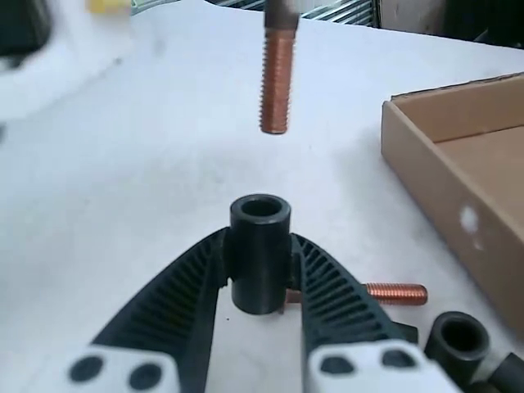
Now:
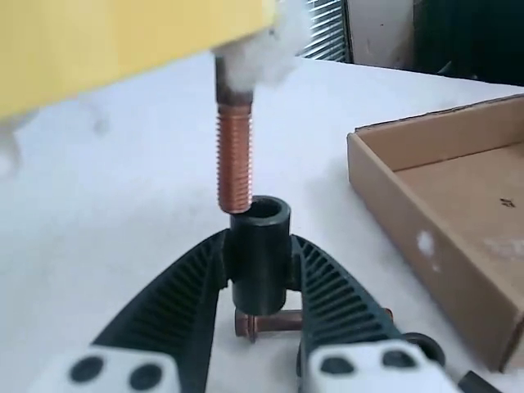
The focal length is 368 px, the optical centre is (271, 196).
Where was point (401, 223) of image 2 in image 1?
[440, 198]
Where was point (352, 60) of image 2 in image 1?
[380, 26]
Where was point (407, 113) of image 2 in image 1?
[446, 82]
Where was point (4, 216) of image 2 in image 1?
[29, 178]
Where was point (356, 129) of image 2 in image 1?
[392, 97]
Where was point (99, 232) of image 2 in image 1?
[124, 197]
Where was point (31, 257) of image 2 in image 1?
[57, 220]
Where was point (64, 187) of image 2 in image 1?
[88, 150]
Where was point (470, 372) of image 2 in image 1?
[511, 354]
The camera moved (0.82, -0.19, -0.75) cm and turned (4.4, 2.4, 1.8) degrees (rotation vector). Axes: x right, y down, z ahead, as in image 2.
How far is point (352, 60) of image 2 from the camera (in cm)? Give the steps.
Match in image 1: (380, 26)
Lens distortion: small
Corrected for the turn = (380, 26) rotated by (-4.4, -2.4, -1.8) degrees = (356, 58)
Parallax in x = 356 - 352 = 4 px, too small to triangulate
Estimated depth: about 96.8 cm
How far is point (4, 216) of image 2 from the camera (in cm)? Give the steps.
Match in image 1: (29, 178)
Lens distortion: small
Corrected for the turn = (29, 178) rotated by (-4.4, -2.4, -1.8) degrees = (6, 214)
Parallax in x = 6 - 4 = 2 px, too small to triangulate
Estimated depth: about 28.8 cm
